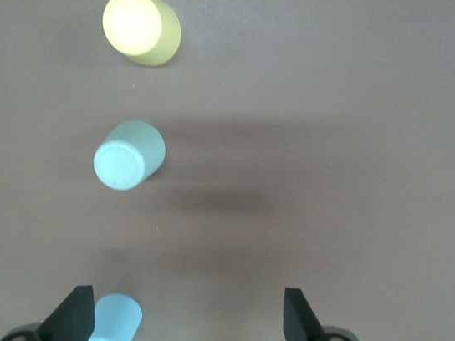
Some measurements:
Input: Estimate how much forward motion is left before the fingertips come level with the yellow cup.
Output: 0.163 m.
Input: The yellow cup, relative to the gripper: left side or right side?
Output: Left.
